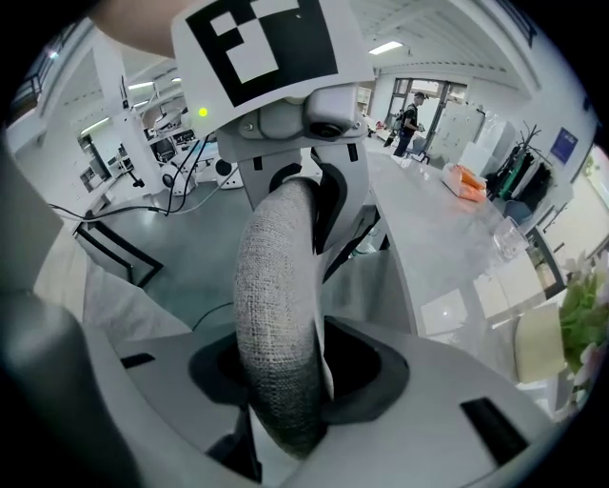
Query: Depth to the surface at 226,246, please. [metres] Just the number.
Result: 1.075
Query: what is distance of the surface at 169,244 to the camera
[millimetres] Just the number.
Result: 1055
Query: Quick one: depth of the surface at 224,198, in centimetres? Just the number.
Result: 138.0
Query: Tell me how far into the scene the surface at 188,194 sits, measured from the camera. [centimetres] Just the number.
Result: 144.4
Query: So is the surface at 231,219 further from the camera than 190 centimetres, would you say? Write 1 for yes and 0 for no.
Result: 0
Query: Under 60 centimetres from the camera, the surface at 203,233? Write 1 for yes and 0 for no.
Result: 0
